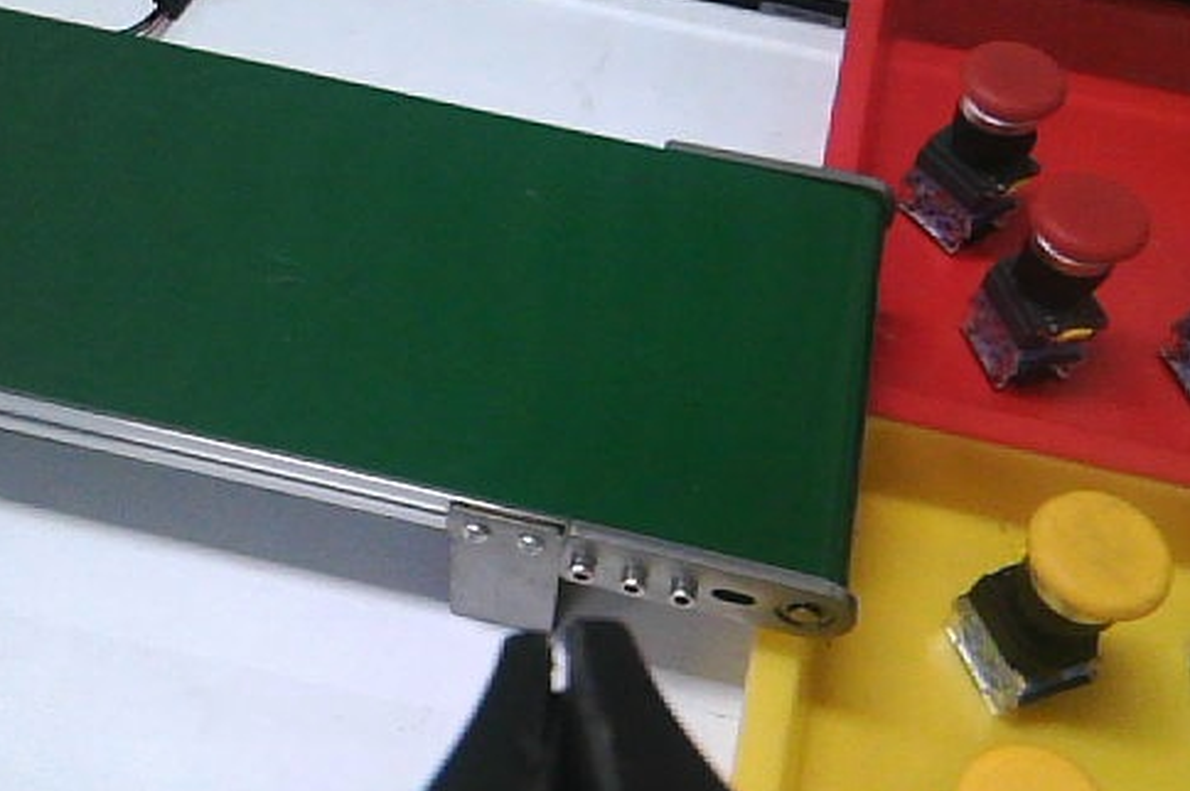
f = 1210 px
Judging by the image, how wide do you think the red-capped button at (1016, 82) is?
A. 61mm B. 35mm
B
